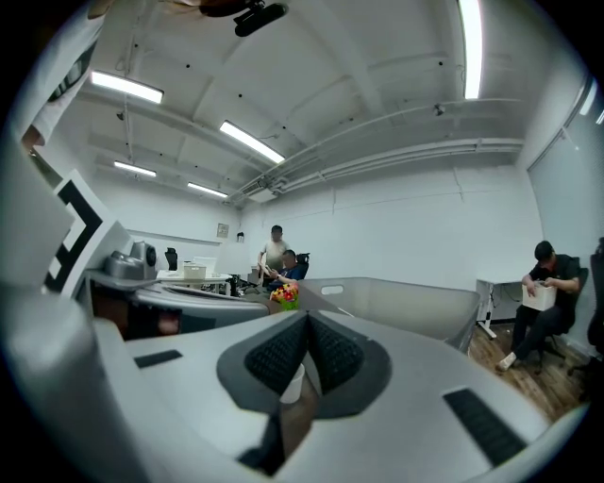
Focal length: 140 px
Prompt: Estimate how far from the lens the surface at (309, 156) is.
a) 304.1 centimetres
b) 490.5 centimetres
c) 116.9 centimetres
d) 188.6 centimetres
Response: a

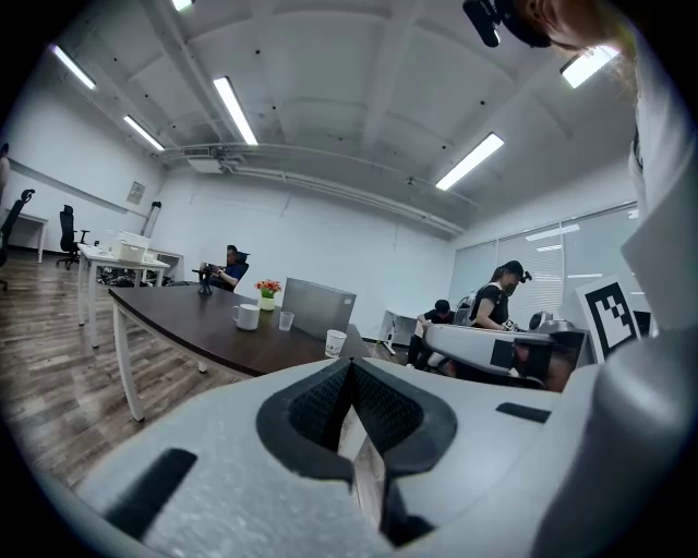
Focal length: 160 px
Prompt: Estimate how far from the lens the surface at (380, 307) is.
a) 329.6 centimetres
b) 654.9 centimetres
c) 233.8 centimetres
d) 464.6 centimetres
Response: a

